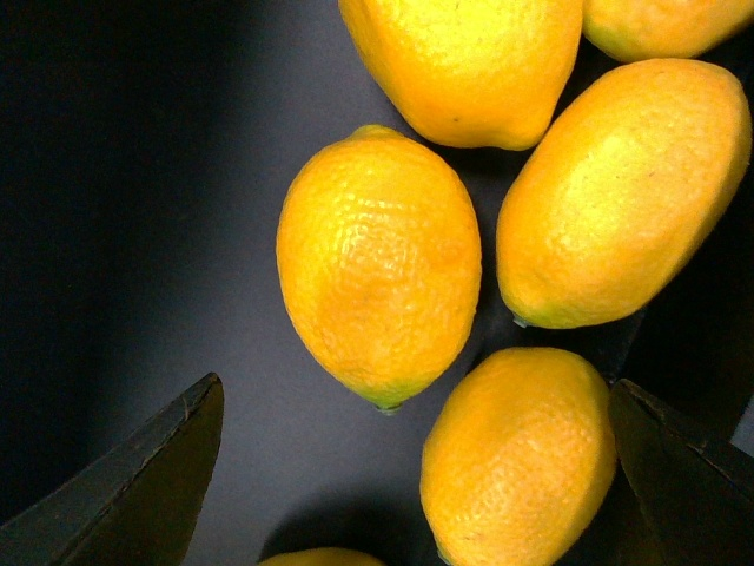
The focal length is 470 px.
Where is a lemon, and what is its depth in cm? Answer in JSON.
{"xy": [381, 247], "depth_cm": 12.3}
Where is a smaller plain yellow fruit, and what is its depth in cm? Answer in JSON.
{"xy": [520, 460], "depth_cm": 13.0}
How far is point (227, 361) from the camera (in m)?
0.20
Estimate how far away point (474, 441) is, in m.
0.14
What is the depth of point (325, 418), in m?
0.20
